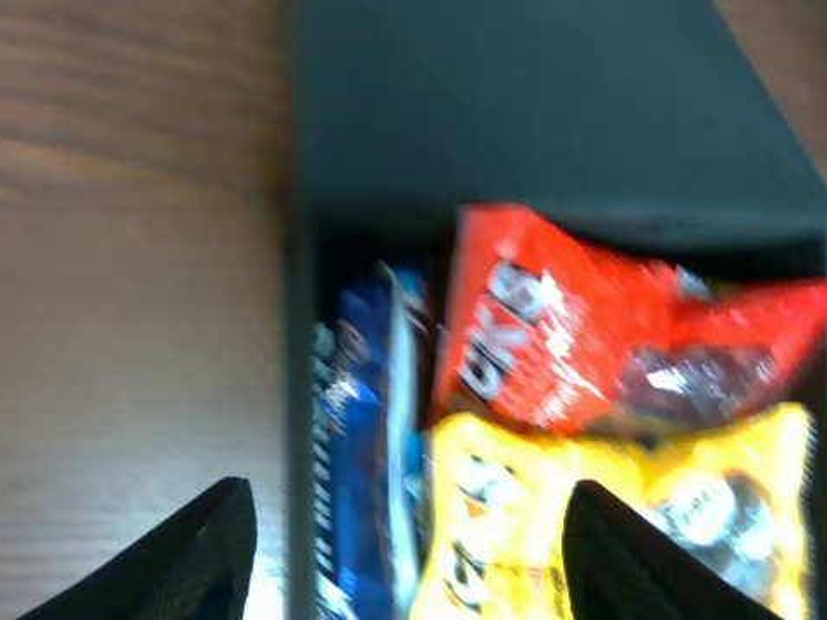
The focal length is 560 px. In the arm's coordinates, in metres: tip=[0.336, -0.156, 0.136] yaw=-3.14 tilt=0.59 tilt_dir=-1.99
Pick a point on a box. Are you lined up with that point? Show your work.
Box: pixel (583, 109)
Where the gripper would land: (332, 439)
Error right in the picture ≈ 0.084 m
Error up in the picture ≈ 0.113 m
Picture right, in the arm's axes = (cos(yaw), sin(yaw)) = (cos(-3.14), sin(-3.14)) = (-1.000, -0.002)
Picture up, in the arm's axes = (-sin(yaw), cos(yaw)) = (0.002, -1.000)
Move = error right * picture right + error up * picture up = 0.084 * (-1.000, -0.002) + 0.113 * (0.002, -1.000) = (-0.084, -0.113) m
New position = tip + move = (0.336, -0.156) + (-0.084, -0.113) = (0.252, -0.269) m
Length of the move = sqrt((-0.084)^2 + (-0.113)^2) = 0.141 m
Lined up (within 0.02 m)? 0.141 >= 0.02, so no
